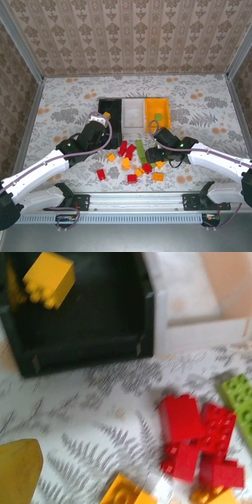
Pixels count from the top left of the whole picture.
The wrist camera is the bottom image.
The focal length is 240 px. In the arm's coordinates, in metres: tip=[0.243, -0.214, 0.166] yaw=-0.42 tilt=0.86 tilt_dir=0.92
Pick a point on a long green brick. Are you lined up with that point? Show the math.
Long green brick: at (251, 421)
Going straight down, the gripper lands at: (120, 453)
Offset right in the picture ≈ 0.139 m
Offset up in the picture ≈ 0.030 m
Picture right, in the arm's axes = (cos(yaw), sin(yaw)) = (cos(-0.42), sin(-0.42)) = (0.913, -0.408)
Picture up, in the arm's axes = (-sin(yaw), cos(yaw)) = (0.408, 0.913)
Move = offset right · picture right + offset up · picture up = 0.139 · (0.913, -0.408) + 0.030 · (0.408, 0.913) = (0.139, -0.029) m
New position = tip + move = (0.243, -0.214) + (0.139, -0.029) = (0.382, -0.243) m
Length of the move = √(0.139² + (-0.029)²) = 0.142 m
Lined up (within 0.02 m)? 0.142 ≥ 0.02, so no
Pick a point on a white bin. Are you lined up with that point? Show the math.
White bin: at (204, 329)
Going straight down, the gripper lands at: (120, 453)
Offset right in the picture ≈ 0.076 m
Offset up in the picture ≈ 0.117 m
Picture right, in the arm's axes = (cos(yaw), sin(yaw)) = (cos(-0.42), sin(-0.42)) = (0.913, -0.408)
Picture up, in the arm's axes = (-sin(yaw), cos(yaw)) = (0.408, 0.913)
Move = offset right · picture right + offset up · picture up = 0.076 · (0.913, -0.408) + 0.117 · (0.408, 0.913) = (0.117, 0.076) m
New position = tip + move = (0.243, -0.214) + (0.117, 0.076) = (0.360, -0.138) m
Length of the move = √(0.117² + 0.076²) = 0.140 m
Lined up (within 0.02 m)? 0.140 ≥ 0.02, so no
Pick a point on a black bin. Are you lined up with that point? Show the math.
Black bin: at (79, 344)
Going straight down, the gripper lands at: (120, 453)
Offset right in the picture ≈ -0.044 m
Offset up in the picture ≈ 0.088 m
Picture right, in the arm's axes = (cos(yaw), sin(yaw)) = (cos(-0.42), sin(-0.42)) = (0.913, -0.408)
Picture up, in the arm's axes = (-sin(yaw), cos(yaw)) = (0.408, 0.913)
Move = offset right · picture right + offset up · picture up = -0.044 · (0.913, -0.408) + 0.088 · (0.408, 0.913) = (-0.004, 0.098) m
New position = tip + move = (0.243, -0.214) + (-0.004, 0.098) = (0.239, -0.116) m
Length of the move = √((-0.004)² + 0.098²) = 0.098 m
Lined up (within 0.02 m)? 0.098 ≥ 0.02, so no
